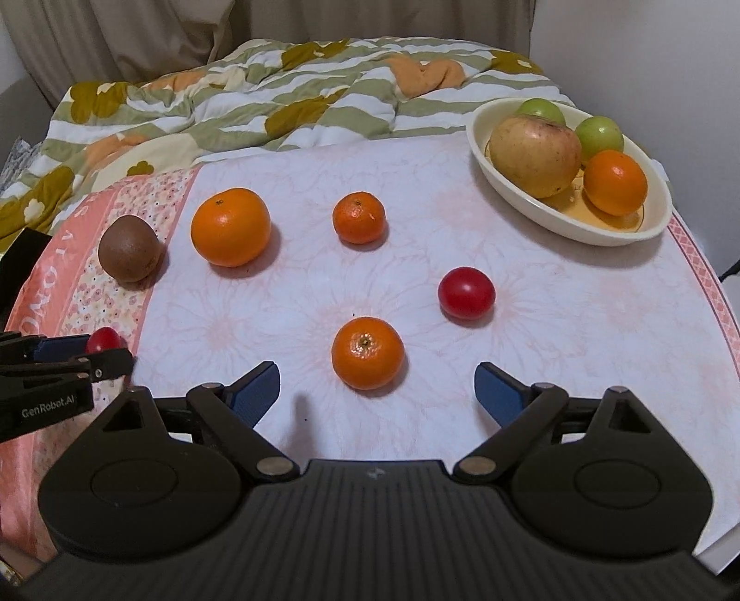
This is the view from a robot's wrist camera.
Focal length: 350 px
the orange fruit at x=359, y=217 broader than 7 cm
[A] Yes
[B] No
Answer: [B] No
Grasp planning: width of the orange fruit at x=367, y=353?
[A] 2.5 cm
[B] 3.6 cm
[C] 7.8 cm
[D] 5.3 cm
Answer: [B] 3.6 cm
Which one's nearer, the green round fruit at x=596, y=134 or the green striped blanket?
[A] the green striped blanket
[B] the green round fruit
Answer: [B] the green round fruit
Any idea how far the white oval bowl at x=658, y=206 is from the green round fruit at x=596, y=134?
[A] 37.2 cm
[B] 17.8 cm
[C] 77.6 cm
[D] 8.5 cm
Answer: [D] 8.5 cm
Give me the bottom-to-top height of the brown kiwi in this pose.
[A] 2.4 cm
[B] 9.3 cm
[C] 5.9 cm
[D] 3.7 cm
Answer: [D] 3.7 cm
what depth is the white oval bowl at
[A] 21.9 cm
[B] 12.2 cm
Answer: [A] 21.9 cm
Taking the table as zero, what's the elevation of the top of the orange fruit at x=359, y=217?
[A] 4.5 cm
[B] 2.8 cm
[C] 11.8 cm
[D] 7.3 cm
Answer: [B] 2.8 cm
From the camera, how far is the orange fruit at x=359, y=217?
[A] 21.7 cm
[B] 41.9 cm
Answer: [A] 21.7 cm
